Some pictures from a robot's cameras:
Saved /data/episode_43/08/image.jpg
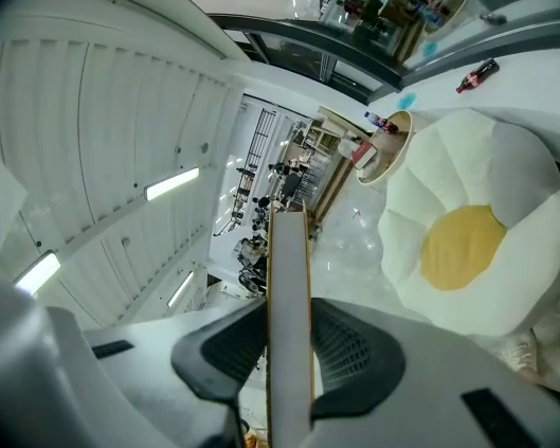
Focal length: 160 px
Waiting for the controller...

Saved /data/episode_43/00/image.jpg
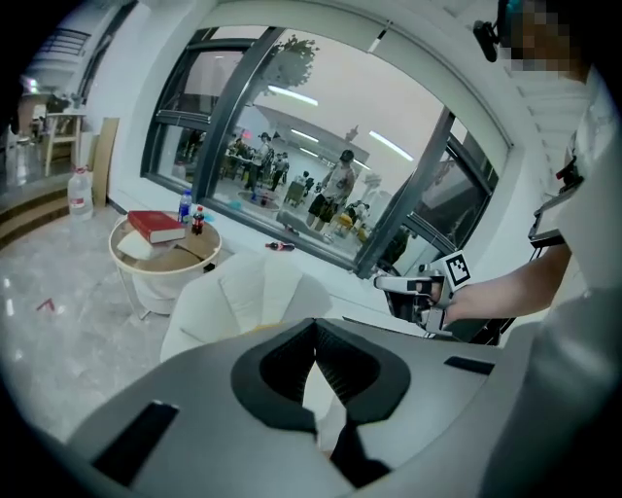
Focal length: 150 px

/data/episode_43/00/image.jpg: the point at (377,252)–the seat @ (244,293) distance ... 0.88 meters.
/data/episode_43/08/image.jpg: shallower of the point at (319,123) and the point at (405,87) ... The point at (405,87).
